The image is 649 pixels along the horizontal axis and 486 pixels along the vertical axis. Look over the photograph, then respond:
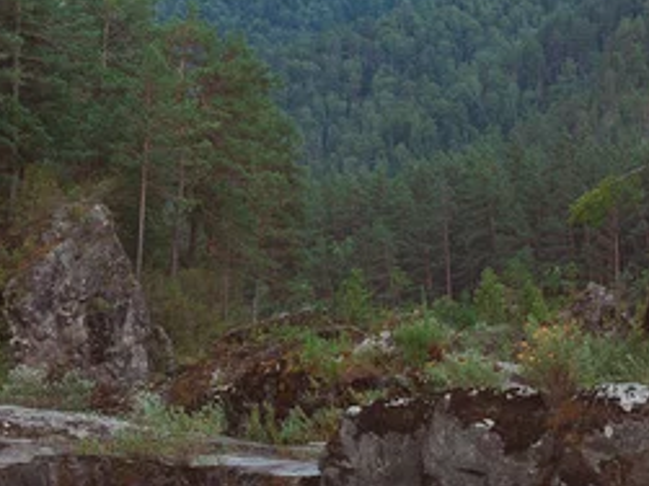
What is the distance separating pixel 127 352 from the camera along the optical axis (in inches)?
1925

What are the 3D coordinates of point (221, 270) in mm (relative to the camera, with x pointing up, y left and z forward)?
(-1387, 5221, 69427)

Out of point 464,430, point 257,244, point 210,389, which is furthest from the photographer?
point 257,244

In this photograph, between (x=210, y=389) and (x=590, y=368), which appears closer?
(x=590, y=368)

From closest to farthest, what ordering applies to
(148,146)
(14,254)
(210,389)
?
(210,389) → (14,254) → (148,146)

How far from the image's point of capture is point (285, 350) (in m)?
21.8

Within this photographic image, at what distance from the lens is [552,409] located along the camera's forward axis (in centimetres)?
1235

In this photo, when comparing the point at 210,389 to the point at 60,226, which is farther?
the point at 60,226

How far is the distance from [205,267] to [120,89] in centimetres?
1005

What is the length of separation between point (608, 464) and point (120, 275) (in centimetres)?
3877

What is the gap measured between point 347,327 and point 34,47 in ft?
128

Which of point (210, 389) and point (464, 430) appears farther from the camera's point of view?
point (210, 389)

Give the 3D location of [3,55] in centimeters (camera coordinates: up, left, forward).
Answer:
(723, 1230, 5334)

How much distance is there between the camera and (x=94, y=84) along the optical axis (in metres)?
63.2

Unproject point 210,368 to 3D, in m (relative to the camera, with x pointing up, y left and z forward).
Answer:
(-2.19, 1.97, 23.78)

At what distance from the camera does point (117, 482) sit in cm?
1385

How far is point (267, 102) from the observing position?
79015mm

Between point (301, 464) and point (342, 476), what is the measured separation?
2.13m

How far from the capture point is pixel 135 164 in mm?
59161

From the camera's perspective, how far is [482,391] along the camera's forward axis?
12631 millimetres

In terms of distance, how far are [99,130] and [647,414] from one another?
5149 cm

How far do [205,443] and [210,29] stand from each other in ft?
181

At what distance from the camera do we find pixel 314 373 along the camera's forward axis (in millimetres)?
20384
